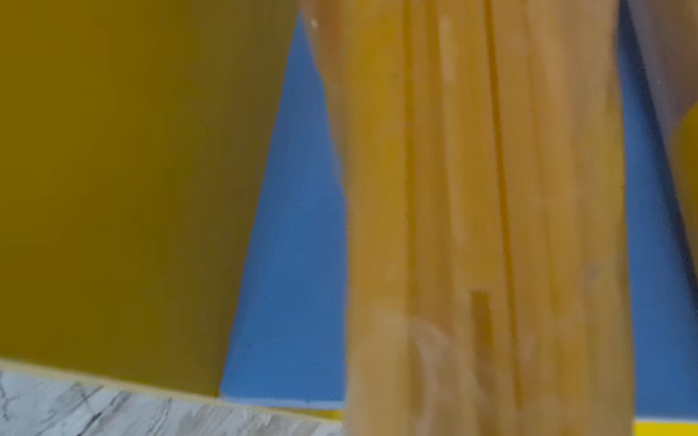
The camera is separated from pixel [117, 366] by 13.4 centimeters.
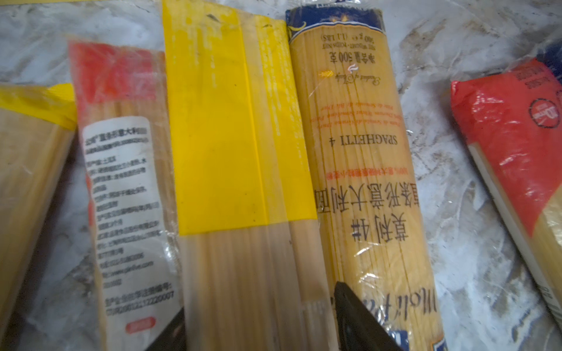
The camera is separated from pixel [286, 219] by 9.8 centimeters.
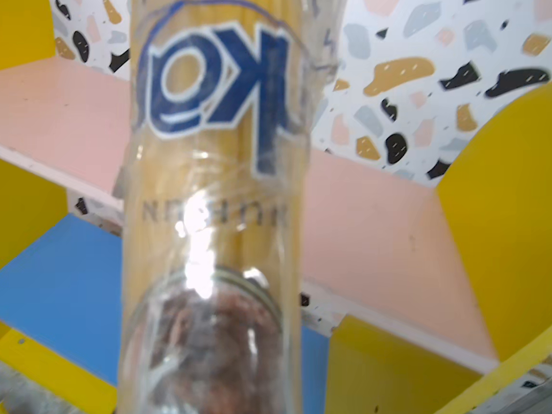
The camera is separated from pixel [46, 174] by 21.9 centimeters.
